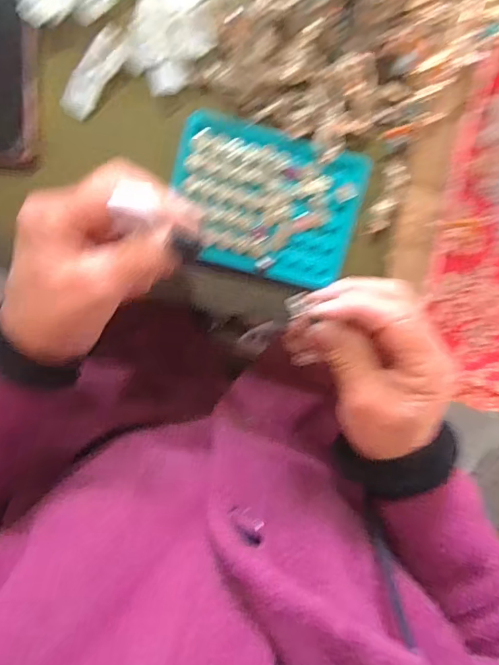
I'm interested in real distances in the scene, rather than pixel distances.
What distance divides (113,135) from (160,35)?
0.243ft

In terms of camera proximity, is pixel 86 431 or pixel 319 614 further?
pixel 86 431

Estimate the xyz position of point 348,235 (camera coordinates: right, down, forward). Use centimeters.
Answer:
(7.2, -7.1, 34.2)

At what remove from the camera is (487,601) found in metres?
0.317

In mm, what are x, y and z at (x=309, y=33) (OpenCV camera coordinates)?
(40, -197, 310)

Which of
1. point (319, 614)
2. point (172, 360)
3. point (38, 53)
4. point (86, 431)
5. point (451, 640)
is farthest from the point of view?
point (172, 360)

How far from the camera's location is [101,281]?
0.246 meters

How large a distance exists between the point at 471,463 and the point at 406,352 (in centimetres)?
105.8

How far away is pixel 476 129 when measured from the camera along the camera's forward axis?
1.104 feet

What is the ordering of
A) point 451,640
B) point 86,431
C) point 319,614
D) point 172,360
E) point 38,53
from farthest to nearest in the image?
1. point 172,360
2. point 86,431
3. point 38,53
4. point 451,640
5. point 319,614

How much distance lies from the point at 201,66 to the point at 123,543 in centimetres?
30.8

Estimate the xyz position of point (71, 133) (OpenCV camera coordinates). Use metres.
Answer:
(-0.128, -0.143, 0.339)

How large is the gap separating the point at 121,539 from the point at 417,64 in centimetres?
35.6

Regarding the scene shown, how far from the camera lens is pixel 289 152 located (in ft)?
1.094

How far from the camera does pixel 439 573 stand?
31.3cm

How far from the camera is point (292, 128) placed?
1.083 feet

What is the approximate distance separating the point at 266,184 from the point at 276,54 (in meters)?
0.083

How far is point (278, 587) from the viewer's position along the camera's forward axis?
0.731ft

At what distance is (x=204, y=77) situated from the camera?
329mm

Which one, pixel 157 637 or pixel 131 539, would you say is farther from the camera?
pixel 131 539

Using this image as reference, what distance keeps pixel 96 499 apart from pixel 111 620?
75 mm

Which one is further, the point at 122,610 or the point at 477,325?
the point at 477,325

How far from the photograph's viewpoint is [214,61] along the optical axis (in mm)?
324
